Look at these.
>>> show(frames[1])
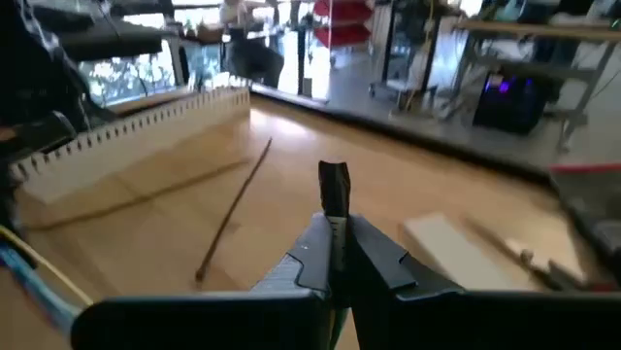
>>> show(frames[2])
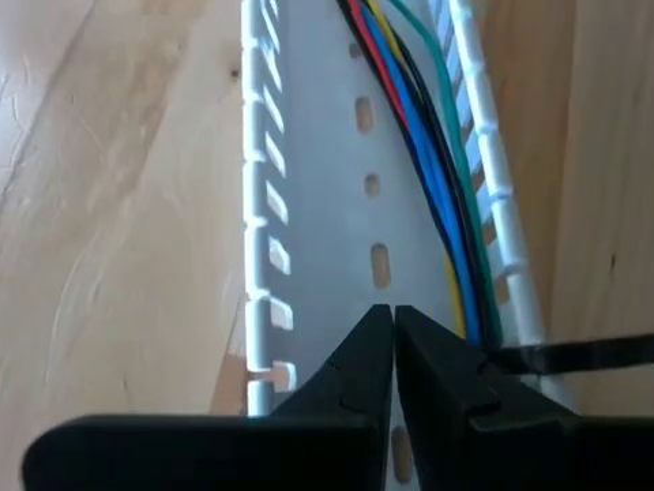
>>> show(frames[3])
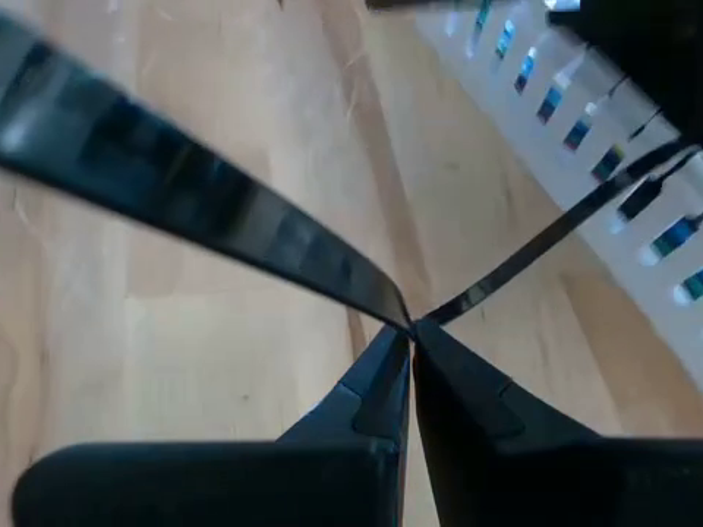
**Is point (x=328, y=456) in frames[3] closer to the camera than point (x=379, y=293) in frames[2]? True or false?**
true

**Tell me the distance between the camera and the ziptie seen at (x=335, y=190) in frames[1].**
10 cm

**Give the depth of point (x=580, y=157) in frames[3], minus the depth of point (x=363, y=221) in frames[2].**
2 cm

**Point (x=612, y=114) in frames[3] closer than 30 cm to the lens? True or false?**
true

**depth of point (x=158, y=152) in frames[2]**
14 cm

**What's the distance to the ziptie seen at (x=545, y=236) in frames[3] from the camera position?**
16 cm

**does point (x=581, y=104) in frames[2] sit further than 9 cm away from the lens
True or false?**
true

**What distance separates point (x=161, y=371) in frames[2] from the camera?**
12 cm

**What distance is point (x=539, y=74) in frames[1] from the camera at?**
275 cm

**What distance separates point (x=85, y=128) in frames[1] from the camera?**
48 cm

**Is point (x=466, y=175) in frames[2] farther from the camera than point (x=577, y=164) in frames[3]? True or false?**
false

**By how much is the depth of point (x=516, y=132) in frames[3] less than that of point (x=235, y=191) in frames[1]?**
24 cm

